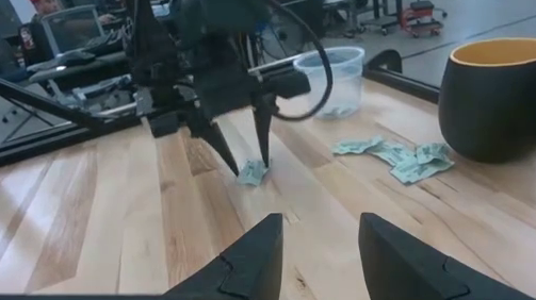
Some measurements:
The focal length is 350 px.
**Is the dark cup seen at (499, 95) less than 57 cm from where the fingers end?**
Yes

